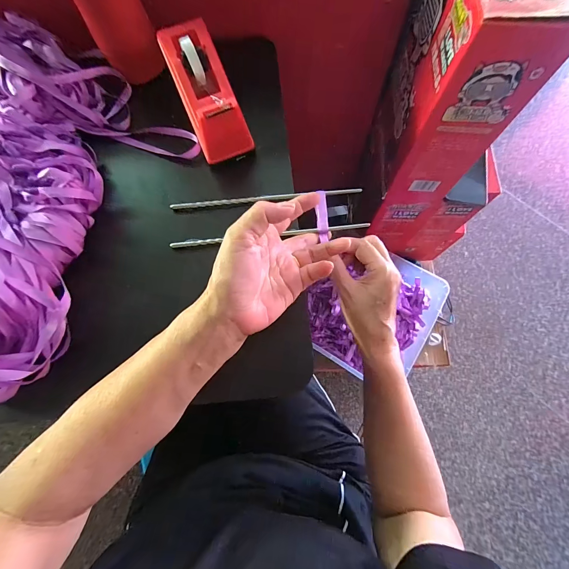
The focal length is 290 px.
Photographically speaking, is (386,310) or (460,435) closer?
(386,310)

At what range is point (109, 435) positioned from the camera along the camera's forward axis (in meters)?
0.22

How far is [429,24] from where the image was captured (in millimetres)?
379

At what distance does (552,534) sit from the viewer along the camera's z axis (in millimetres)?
890

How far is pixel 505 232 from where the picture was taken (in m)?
1.17

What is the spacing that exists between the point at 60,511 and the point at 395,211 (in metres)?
0.62

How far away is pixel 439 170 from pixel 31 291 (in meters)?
0.55

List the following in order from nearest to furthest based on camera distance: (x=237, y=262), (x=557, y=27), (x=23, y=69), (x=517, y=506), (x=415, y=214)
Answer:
(x=237, y=262)
(x=557, y=27)
(x=23, y=69)
(x=415, y=214)
(x=517, y=506)

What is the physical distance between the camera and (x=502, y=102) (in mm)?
335

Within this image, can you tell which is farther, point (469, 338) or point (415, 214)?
point (469, 338)

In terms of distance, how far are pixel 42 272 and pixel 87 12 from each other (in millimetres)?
305

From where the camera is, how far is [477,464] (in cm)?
93.1

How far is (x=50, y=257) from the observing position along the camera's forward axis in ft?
0.97

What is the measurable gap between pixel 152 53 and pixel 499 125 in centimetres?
46.3

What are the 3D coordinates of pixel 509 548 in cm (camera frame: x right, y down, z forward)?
(68.3, 80.0, 87.3)

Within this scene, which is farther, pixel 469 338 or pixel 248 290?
pixel 469 338

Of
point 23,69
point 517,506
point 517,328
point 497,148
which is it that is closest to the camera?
point 23,69

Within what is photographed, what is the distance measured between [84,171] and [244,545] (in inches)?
16.63

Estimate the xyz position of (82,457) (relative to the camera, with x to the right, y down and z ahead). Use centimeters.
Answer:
(-14.7, 12.7, 21.1)

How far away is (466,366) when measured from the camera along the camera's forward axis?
1014 mm

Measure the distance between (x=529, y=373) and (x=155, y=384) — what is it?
4.159 ft

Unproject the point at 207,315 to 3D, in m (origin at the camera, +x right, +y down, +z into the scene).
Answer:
(-0.059, 0.024, 0.222)

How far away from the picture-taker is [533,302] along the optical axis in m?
1.09
